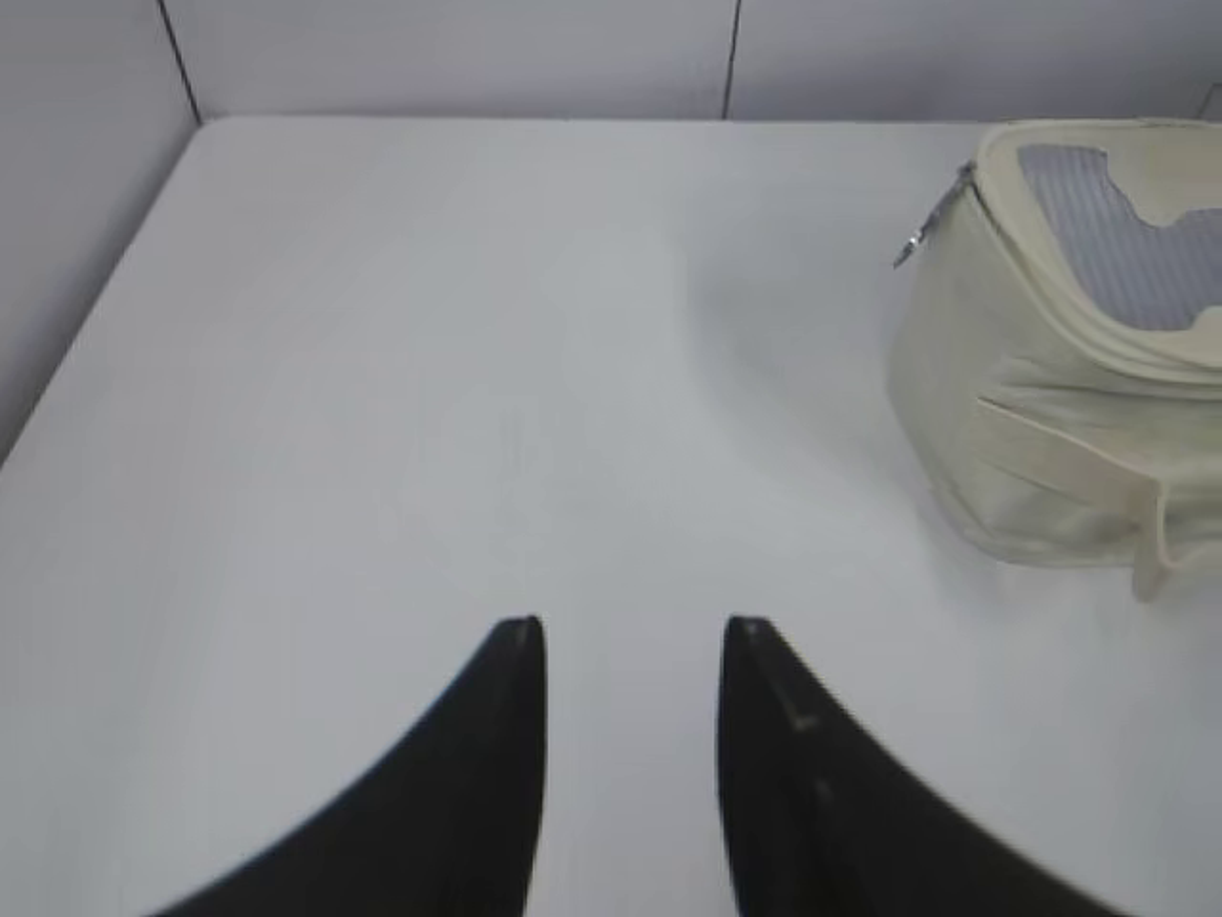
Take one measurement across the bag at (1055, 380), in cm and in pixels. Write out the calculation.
Real size: about 19.6 cm
Endpoints: (1055, 123), (1055, 564)
Size in pixels = 564 - 123 = 441 px
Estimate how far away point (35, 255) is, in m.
0.512
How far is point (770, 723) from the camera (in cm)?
9.0
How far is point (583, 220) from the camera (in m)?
0.605
